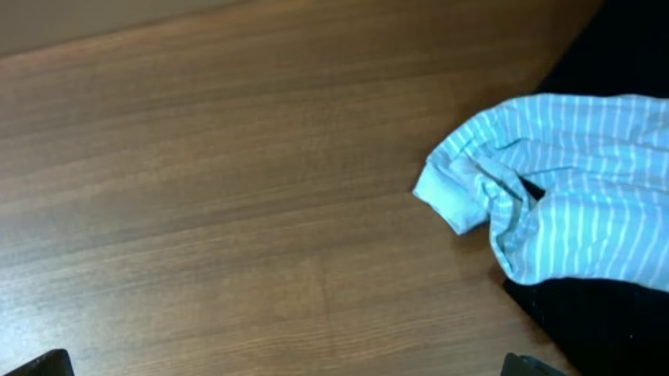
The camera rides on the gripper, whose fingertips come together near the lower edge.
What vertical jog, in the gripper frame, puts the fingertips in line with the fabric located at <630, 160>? The TCP, moving up or down in the gripper's own frame to center on the fabric located at <630, 160>, needs to go 3.2 cm down.
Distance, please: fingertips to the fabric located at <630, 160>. Distance from the claw tips to the fabric located at <630, 160> is estimated at 35.9 cm.
